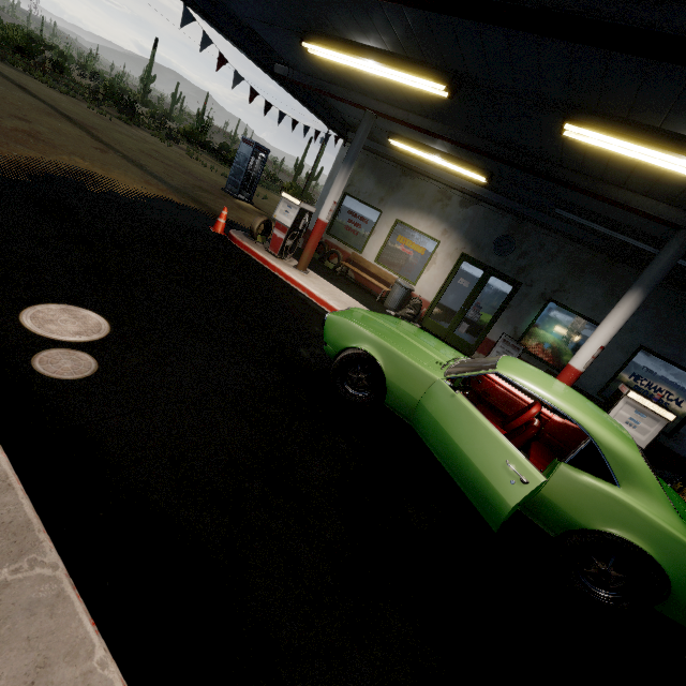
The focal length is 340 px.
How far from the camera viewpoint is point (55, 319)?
3229 mm

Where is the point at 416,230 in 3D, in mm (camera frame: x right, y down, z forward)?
(2361, -3602, 11031)

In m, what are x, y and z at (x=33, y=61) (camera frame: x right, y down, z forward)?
(-18.58, -16.91, 20.61)

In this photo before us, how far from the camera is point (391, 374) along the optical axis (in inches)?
159

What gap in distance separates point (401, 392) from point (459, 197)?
848 centimetres

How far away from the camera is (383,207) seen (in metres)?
11.5

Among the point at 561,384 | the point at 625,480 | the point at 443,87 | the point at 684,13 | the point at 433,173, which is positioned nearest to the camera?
the point at 684,13

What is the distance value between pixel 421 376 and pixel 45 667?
3.40 meters

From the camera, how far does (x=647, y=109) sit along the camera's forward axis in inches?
138

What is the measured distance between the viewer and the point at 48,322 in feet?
10.4

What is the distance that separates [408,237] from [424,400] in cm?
852

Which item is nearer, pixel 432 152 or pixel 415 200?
pixel 432 152

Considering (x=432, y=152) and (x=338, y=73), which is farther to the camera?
(x=432, y=152)

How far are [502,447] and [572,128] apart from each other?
3.90 metres

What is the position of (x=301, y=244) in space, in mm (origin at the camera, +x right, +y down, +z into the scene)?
(-1604, -3813, 13336)

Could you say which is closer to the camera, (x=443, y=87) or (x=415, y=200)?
(x=443, y=87)

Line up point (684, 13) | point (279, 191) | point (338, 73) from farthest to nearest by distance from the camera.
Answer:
1. point (279, 191)
2. point (338, 73)
3. point (684, 13)

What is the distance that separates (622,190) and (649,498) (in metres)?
4.73

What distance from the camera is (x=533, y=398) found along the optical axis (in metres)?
4.99

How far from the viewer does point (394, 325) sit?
5.02 meters

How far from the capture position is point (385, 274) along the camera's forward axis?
11492 mm

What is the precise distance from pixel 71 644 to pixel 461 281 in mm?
10768

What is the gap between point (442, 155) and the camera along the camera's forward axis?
8.49 metres
